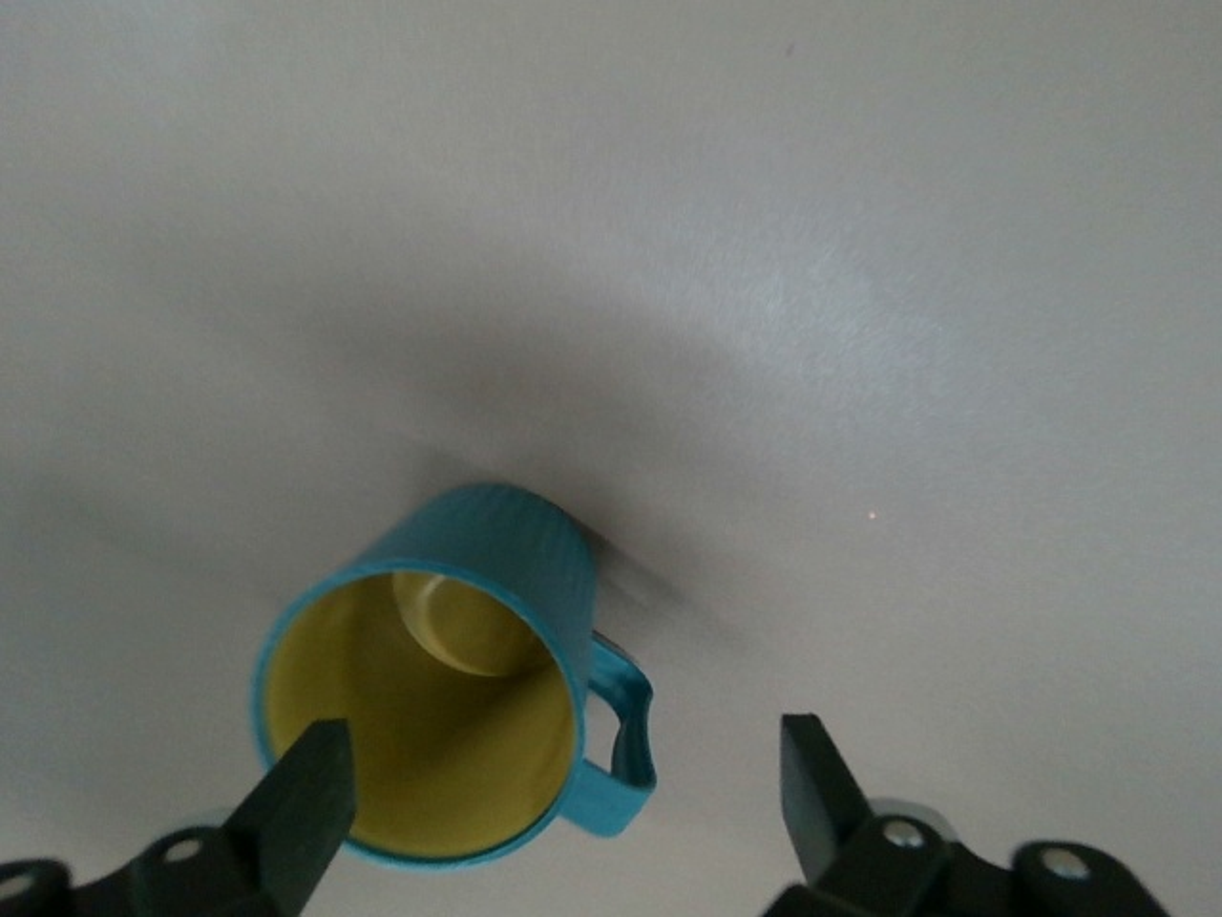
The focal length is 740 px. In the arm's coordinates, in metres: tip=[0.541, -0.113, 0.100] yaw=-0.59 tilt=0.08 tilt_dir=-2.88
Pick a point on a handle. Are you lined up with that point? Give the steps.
Handle: at (604, 801)
Spot straight below the gripper: (575, 690)
Offset right in the picture ≈ 0.004 m
Offset up in the picture ≈ -0.051 m
Picture right, in the arm's axes = (cos(yaw), sin(yaw)) = (cos(-0.59), sin(-0.59)) = (0.831, -0.556)
Picture up, in the arm's axes = (-sin(yaw), cos(yaw)) = (0.556, 0.831)
Move = offset right * picture right + offset up * picture up = 0.004 * (0.831, -0.556) + (-0.051) * (0.556, 0.831) = (-0.025, -0.045) m
Goal = tip + move = (0.541, -0.113) + (-0.025, -0.045) = (0.516, -0.158) m
Distance to move = sqrt((-0.025)^2 + (-0.045)^2) = 0.051 m
Lined up (within 0.02 m)? 0.051 >= 0.02, so no
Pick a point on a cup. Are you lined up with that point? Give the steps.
Cup: at (455, 650)
Spot straight below the gripper: (575, 690)
Offset right in the picture ≈ -0.051 m
Offset up in the picture ≈ -0.026 m, ignoring height (the point only appears above the landing spot because of the viewpoint)
Picture right, in the arm's axes = (cos(yaw), sin(yaw)) = (cos(-0.59), sin(-0.59)) = (0.831, -0.556)
Picture up, in the arm's axes = (-sin(yaw), cos(yaw)) = (0.556, 0.831)
Move = offset right * picture right + offset up * picture up = -0.051 * (0.831, -0.556) + (-0.026) * (0.556, 0.831) = (-0.057, 0.007) m
Goal = tip + move = (0.541, -0.113) + (-0.057, 0.007) = (0.484, -0.106) m
Distance to move = sqrt((-0.057)^2 + 0.007^2) = 0.057 m
Lined up (within 0.02 m)? 0.057 >= 0.02, so no
